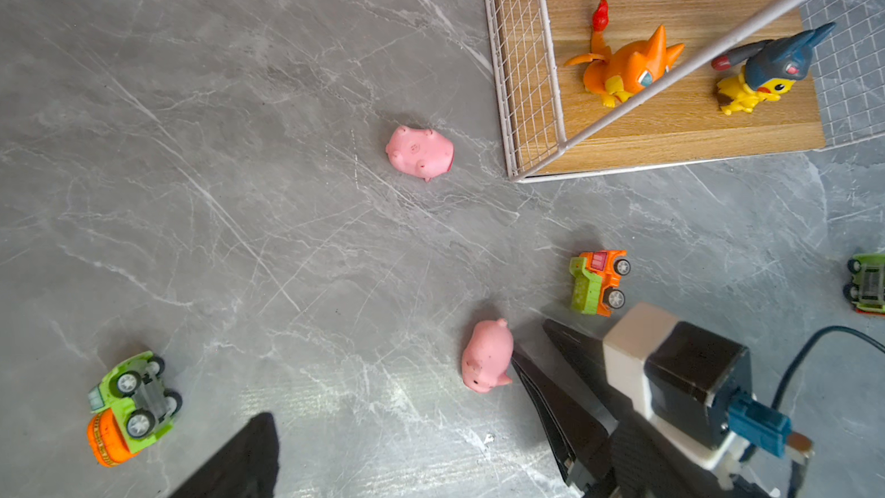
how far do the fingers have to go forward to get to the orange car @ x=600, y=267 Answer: That'd be 0.165 meters.
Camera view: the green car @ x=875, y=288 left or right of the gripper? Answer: Right, judging by the image.
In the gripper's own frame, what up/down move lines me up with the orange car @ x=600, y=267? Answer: The gripper should go 0.064 meters down.
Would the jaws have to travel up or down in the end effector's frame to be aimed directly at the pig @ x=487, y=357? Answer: To aim directly at the pig @ x=487, y=357, the end effector must shift, in its own frame, down.
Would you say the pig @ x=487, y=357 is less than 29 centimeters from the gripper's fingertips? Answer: Yes
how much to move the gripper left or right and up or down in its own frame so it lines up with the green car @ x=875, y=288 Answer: The gripper should go 0.368 meters right and 0.108 meters down.
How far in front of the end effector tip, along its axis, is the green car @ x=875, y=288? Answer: Estimated 0.199 meters.
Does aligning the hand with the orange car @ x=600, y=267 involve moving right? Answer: Yes
